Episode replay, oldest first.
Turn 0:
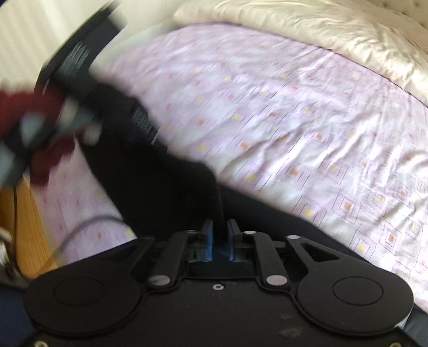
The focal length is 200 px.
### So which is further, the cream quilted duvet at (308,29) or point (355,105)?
the cream quilted duvet at (308,29)

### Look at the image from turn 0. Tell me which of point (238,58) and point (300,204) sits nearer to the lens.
point (300,204)

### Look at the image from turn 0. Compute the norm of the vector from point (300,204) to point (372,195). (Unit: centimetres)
12.0 cm

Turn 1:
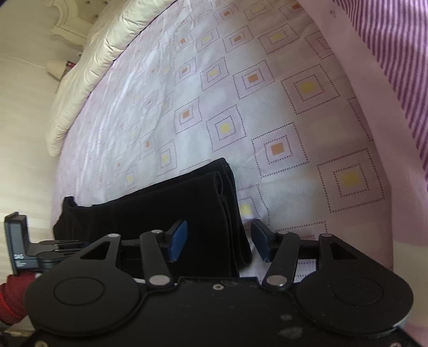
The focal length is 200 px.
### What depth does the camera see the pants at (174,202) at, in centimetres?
16.9 cm

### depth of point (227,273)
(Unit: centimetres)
13.8 cm

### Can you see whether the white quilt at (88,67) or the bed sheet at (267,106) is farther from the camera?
the white quilt

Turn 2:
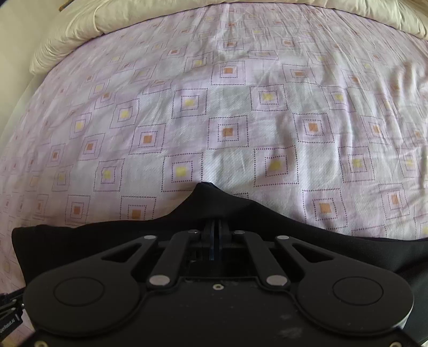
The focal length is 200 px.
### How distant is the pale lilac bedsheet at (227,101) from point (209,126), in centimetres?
3.8 cm

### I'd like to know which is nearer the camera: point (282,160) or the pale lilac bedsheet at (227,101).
point (282,160)

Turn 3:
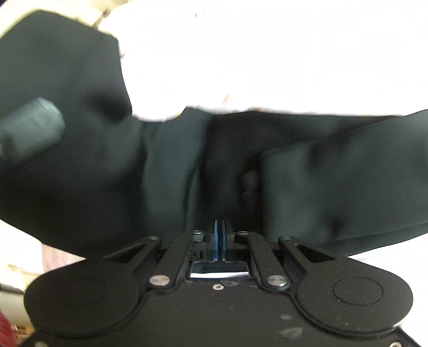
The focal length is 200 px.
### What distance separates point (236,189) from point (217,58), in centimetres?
25.1 cm

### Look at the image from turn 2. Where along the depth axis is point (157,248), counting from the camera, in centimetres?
8.5 cm

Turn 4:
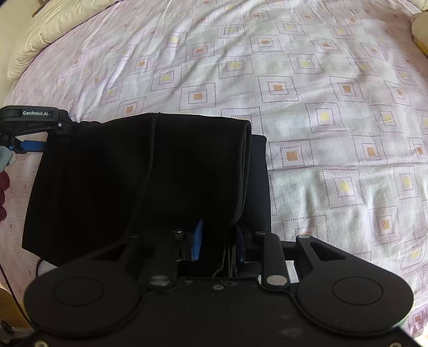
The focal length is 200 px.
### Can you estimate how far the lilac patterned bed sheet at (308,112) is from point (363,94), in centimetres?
8.8 cm

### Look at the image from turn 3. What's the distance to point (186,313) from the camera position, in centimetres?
4.3 cm

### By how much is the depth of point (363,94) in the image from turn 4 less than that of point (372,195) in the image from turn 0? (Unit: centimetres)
4.7 cm

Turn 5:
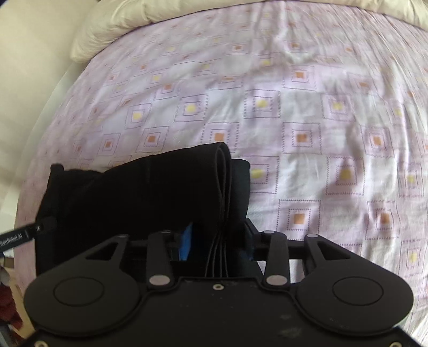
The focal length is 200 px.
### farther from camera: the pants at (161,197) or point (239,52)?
point (239,52)

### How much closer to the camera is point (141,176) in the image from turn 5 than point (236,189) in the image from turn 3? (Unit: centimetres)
4.3 cm

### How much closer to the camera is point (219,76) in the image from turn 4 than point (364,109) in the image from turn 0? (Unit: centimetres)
9.5 cm

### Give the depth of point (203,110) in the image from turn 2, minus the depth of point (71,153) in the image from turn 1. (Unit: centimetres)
-41.6 cm

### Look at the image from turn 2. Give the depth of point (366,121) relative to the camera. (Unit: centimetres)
18.0 cm

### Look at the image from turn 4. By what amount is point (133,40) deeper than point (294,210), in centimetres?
9.9 cm

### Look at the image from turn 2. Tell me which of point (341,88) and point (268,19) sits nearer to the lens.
point (341,88)

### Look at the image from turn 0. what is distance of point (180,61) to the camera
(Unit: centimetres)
45.5 cm

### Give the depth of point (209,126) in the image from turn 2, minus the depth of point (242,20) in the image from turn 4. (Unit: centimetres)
-3.5 cm

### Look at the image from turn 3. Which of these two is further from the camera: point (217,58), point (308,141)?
point (217,58)

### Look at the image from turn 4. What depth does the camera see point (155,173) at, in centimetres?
14.1 cm

